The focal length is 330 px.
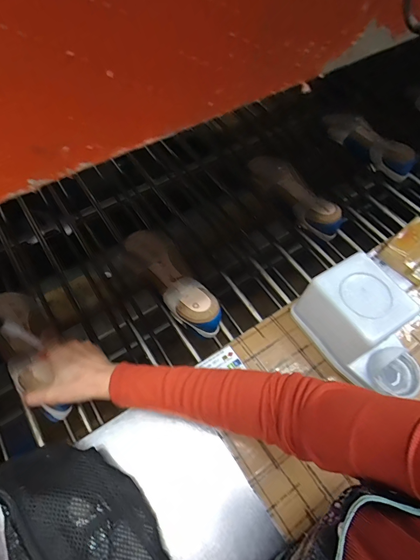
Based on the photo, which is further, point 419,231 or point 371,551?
point 419,231

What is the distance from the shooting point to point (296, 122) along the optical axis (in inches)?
31.87

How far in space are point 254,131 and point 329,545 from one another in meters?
0.83

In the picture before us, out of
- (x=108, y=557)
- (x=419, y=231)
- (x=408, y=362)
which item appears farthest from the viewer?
(x=419, y=231)

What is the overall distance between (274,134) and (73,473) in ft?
2.60

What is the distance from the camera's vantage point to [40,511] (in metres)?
0.30

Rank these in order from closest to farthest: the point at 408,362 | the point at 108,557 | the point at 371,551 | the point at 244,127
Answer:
the point at 371,551, the point at 108,557, the point at 408,362, the point at 244,127

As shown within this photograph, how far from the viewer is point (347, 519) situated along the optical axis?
0.754 feet

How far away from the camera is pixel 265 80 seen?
18.0cm

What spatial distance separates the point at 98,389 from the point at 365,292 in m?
0.36

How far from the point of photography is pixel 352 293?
429 millimetres

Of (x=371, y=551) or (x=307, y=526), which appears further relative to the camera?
(x=307, y=526)

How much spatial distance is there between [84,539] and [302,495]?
25.2cm

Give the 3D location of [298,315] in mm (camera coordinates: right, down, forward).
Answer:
(133, 55, 498)

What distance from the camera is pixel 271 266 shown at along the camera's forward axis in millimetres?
969

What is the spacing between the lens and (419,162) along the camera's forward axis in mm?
805

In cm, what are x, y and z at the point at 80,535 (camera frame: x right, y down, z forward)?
(-12.7, 24.9, 30.6)

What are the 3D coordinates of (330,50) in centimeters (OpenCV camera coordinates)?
(6.8, -12.9, 19.0)

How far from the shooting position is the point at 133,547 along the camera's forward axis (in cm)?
32.0

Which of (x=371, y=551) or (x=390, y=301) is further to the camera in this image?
(x=390, y=301)

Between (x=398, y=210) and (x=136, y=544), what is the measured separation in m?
0.83

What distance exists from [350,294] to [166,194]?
73.5cm

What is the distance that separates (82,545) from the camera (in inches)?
11.95
